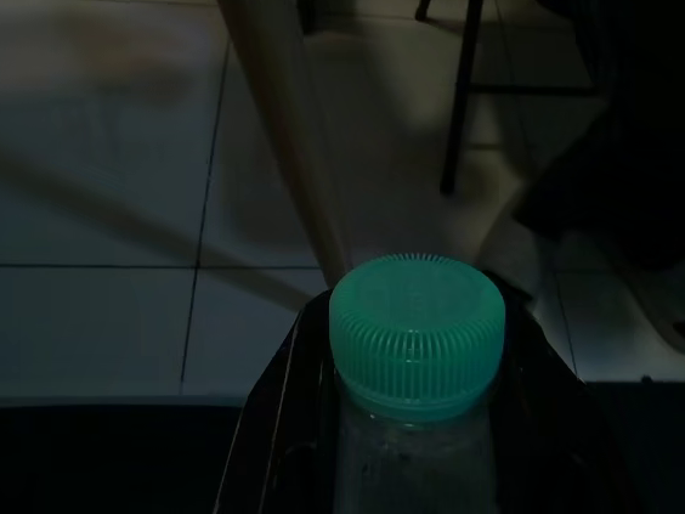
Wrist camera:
The depth of the green ribbed cap is 6.4 centimetres.
Measured across, the green ribbed cap comes to 2.5 centimetres.
